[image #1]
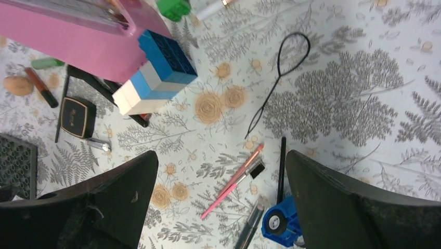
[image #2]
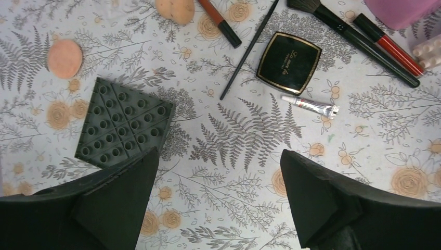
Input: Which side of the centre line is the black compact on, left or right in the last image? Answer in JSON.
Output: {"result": "right"}
